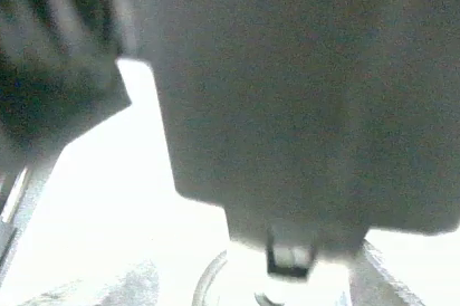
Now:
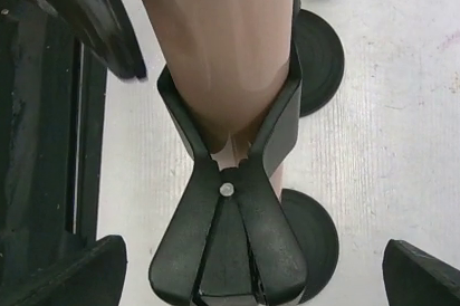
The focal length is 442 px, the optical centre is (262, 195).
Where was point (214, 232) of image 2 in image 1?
moved
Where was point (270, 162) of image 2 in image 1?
moved
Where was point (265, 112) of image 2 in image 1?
moved
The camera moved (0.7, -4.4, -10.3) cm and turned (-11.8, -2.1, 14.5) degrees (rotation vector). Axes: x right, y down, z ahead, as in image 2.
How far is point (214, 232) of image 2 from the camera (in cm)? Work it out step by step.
Same point in image 1: it moved, so can't triangulate
Estimated depth ≈ 11.3 cm
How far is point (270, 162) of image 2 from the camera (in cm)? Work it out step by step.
Same point in image 1: it moved, so can't triangulate
Estimated depth ≈ 12.7 cm
